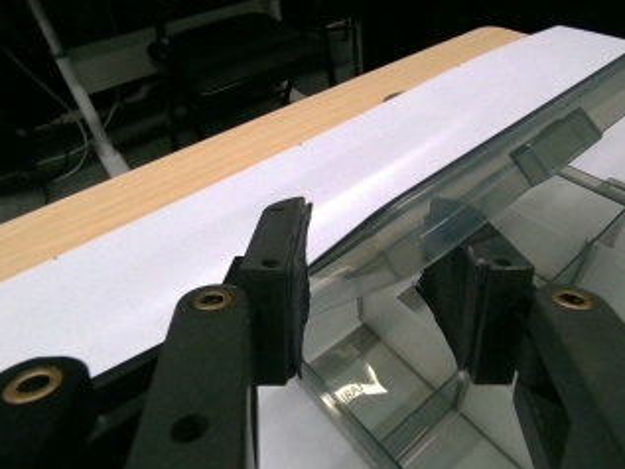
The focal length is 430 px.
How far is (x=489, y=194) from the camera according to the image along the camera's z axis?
0.087 m

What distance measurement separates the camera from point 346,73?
73.70 inches

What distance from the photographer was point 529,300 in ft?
0.242

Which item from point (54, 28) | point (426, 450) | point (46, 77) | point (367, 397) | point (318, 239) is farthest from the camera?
point (46, 77)

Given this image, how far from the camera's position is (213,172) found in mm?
384

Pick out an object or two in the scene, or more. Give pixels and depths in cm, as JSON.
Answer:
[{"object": "dividers", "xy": [434, 404], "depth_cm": 16.4}]

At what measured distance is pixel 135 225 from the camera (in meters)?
0.309

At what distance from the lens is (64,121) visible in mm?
1640

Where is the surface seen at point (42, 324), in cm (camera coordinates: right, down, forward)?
(-15.4, 5.1, 25.4)

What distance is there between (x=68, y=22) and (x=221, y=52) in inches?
22.45

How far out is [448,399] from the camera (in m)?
0.172

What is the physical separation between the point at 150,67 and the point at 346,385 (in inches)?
59.19

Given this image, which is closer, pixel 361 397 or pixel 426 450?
pixel 426 450

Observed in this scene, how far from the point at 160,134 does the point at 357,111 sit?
4.626ft

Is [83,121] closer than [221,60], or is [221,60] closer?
[221,60]

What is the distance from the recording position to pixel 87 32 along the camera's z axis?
1.360 m

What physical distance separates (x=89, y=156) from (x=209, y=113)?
77.0 centimetres

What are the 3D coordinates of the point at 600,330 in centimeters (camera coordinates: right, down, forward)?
(4.2, 1.4, 6.0)
